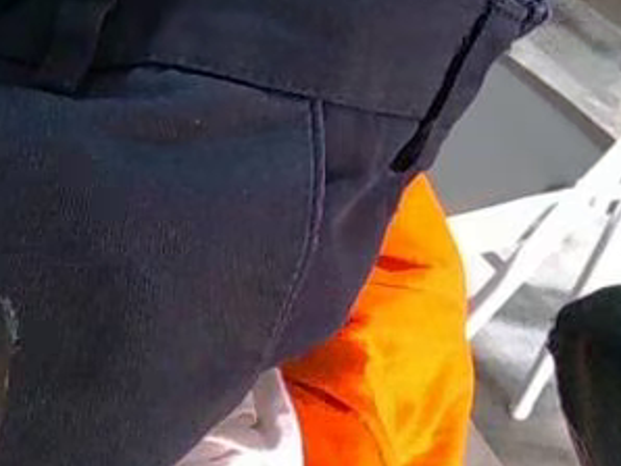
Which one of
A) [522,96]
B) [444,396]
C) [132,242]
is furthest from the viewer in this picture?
[522,96]

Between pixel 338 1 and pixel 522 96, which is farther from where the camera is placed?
pixel 522 96

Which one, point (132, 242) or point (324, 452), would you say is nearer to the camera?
point (132, 242)

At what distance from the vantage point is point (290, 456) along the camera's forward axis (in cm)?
18.9

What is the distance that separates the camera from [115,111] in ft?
0.499

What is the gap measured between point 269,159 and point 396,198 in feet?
0.157

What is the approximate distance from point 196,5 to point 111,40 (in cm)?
1.8

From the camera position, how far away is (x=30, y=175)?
0.472 feet

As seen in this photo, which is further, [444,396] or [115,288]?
[444,396]

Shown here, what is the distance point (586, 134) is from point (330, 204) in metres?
0.675

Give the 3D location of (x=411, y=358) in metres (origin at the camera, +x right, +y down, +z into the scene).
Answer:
(0.031, 0.040, 0.265)

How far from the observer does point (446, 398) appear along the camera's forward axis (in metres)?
0.288

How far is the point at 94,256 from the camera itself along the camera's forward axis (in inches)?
5.74

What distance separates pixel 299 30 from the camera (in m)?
0.165

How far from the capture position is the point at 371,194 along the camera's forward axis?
0.610 ft

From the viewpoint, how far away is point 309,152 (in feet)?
0.541

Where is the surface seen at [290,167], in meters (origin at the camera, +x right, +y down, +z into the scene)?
(-0.004, -0.012, 0.163)

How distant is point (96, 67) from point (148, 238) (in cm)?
4.0

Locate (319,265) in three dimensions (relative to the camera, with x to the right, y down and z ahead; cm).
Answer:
(0.2, 0.7, 17.4)

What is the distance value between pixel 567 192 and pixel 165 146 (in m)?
0.589

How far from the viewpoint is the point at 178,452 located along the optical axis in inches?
6.67

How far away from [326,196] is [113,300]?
0.048m

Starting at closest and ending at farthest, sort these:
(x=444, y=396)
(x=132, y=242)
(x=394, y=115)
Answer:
1. (x=132, y=242)
2. (x=394, y=115)
3. (x=444, y=396)
